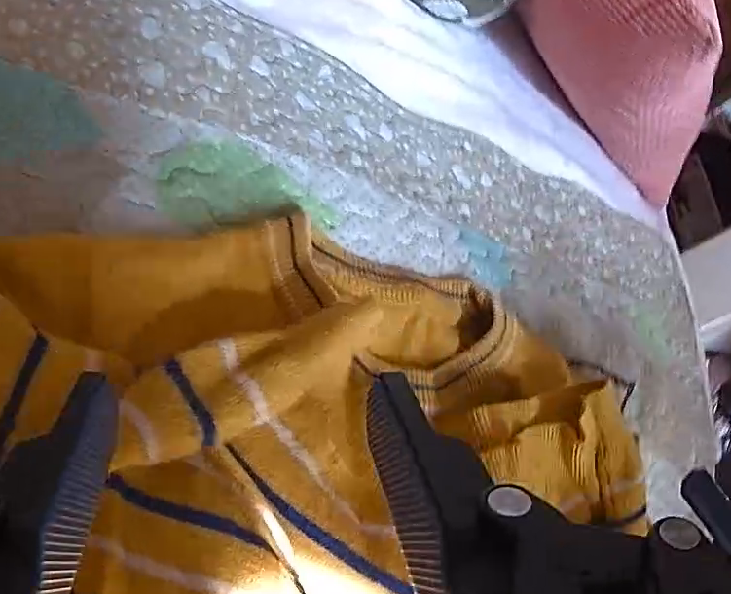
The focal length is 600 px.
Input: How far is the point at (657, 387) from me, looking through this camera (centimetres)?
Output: 46.8 cm
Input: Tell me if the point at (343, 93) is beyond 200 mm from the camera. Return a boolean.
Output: True
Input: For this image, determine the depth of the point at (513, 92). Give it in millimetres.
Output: 518 mm
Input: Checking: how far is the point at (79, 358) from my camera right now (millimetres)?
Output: 168 mm
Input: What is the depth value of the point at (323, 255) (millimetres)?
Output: 283 mm
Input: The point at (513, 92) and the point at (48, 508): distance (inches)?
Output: 20.8 in
